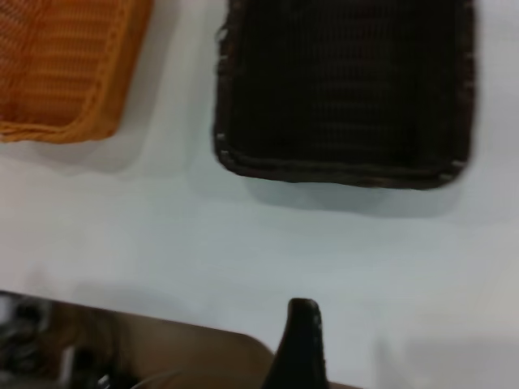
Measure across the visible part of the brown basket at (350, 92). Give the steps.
True size: about 20.5 cm
Edges: (217, 94), (473, 94)
Size in the image = 473 - 217 = 256 px
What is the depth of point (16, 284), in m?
0.52
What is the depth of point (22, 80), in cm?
56.8
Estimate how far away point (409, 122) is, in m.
0.45
